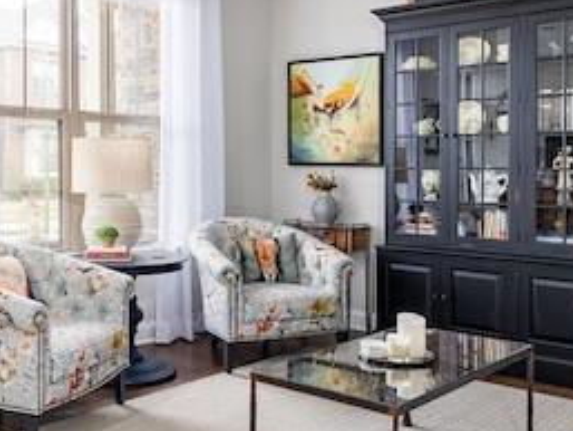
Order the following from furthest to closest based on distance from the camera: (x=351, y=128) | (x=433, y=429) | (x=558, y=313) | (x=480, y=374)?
(x=351, y=128) > (x=558, y=313) > (x=433, y=429) > (x=480, y=374)

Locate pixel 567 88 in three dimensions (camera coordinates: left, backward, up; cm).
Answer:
(-146, -428, 68)

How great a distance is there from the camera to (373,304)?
537 centimetres

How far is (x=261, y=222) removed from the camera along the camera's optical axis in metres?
4.95

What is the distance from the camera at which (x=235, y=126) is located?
5.56 meters

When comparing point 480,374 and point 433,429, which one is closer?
point 480,374

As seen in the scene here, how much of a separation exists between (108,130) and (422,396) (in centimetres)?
295

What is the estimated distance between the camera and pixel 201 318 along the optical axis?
208 inches

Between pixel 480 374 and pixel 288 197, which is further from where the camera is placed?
pixel 288 197

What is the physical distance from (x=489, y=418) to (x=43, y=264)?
219 centimetres

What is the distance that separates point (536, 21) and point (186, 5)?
2.10 m

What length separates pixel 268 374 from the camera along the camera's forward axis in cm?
268

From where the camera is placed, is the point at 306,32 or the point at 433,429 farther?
the point at 306,32

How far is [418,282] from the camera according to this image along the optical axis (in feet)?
15.7

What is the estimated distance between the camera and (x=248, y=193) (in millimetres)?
5689

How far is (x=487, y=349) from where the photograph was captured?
10.4ft

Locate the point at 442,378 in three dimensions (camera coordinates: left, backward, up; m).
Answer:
(-0.51, -2.71, -0.55)

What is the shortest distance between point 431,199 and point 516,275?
0.66 m

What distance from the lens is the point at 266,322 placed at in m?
4.29

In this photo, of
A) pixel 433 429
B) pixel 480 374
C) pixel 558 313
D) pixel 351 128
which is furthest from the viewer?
pixel 351 128

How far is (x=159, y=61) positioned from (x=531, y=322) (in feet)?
8.99

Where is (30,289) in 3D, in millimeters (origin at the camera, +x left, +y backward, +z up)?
(1248, -3584, -360)

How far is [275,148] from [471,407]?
2695 mm
